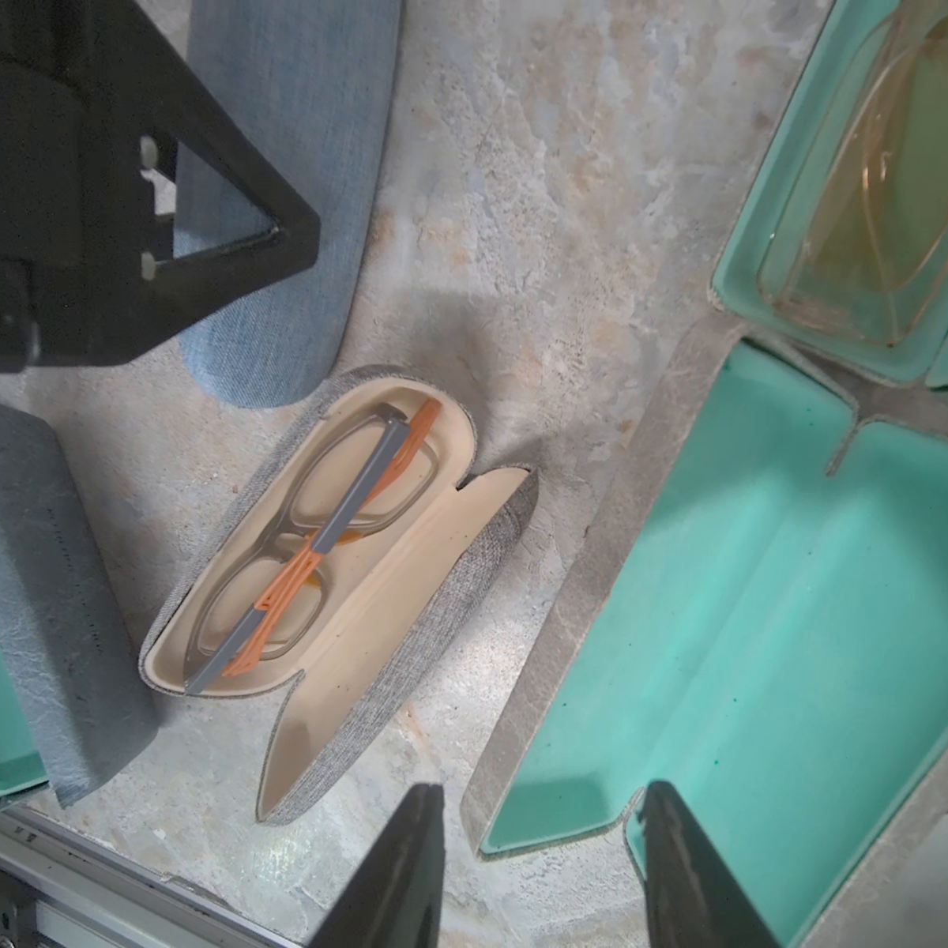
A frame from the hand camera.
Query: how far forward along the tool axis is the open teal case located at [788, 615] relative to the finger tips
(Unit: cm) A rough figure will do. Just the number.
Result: 8
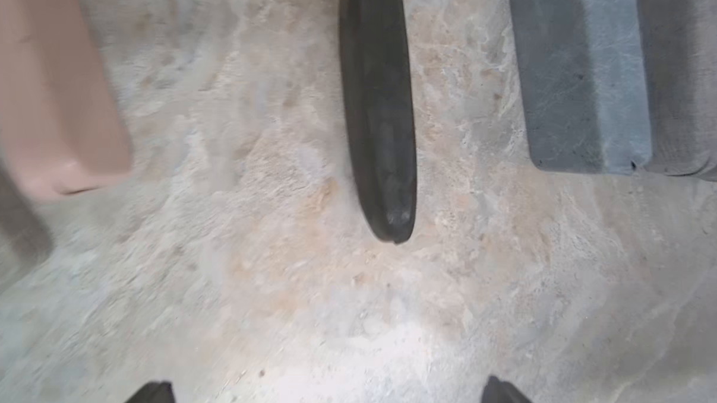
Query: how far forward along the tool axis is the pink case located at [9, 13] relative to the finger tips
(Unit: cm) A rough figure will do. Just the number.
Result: 11
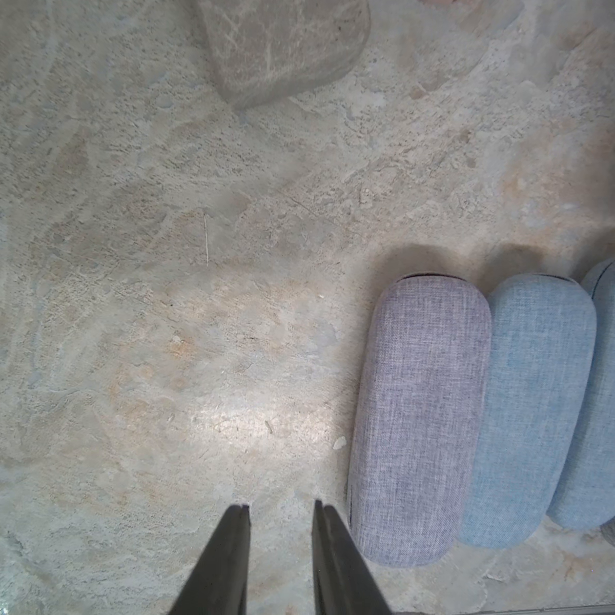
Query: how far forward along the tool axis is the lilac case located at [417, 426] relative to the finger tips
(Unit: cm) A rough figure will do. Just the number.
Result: 7
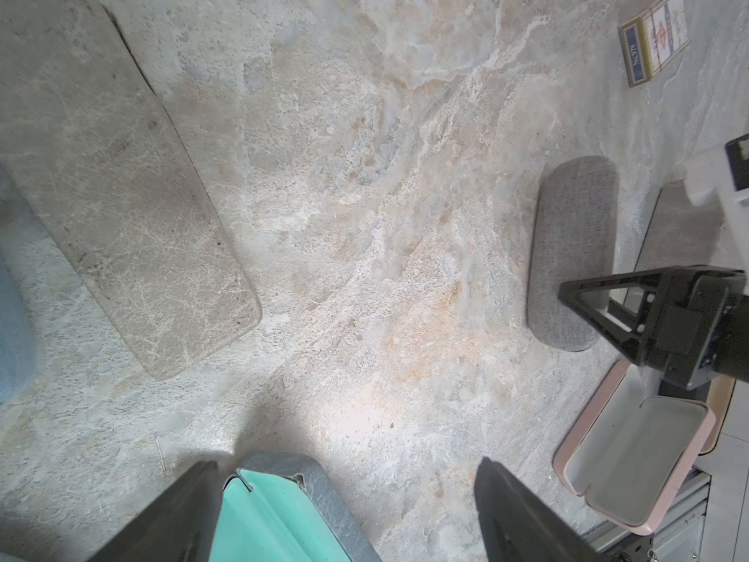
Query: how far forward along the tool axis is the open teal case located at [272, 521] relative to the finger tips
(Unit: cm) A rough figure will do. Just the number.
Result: 7
